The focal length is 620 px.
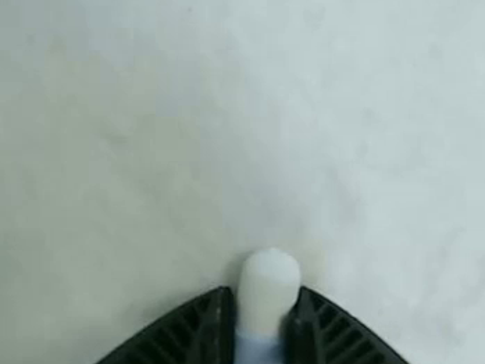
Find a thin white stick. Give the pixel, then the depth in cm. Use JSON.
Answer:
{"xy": [270, 281], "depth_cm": 13.3}

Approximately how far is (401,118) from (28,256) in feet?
0.289

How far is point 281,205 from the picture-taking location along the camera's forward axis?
0.450 feet

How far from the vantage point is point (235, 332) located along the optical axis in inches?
5.17

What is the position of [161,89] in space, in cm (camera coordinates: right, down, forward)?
(-1.7, -1.9, 13.3)

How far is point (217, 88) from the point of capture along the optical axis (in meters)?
0.132

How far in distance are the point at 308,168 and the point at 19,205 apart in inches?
2.54

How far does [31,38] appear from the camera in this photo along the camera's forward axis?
0.134m

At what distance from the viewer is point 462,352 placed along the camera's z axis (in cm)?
14.1

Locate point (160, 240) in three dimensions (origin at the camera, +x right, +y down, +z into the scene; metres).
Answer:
(-0.018, 0.013, 0.141)

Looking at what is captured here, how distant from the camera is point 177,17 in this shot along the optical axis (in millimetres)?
130

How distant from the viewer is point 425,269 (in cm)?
13.7

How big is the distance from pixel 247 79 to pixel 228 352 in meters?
0.056

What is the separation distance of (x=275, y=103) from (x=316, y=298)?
0.136 feet

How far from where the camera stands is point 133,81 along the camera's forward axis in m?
0.134
